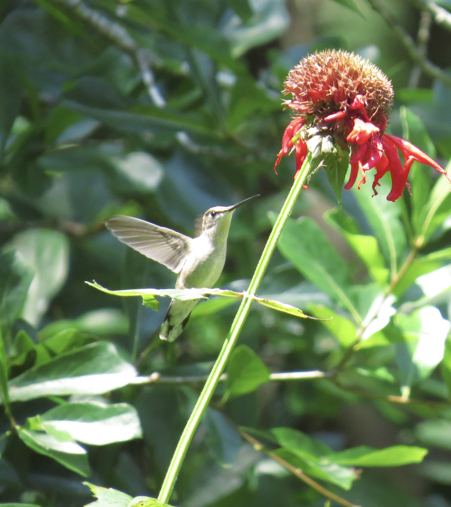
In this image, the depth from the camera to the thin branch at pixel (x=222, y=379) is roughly 50.0 cm.
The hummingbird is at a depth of 48.3 cm.
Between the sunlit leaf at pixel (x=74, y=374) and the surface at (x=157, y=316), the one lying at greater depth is the surface at (x=157, y=316).
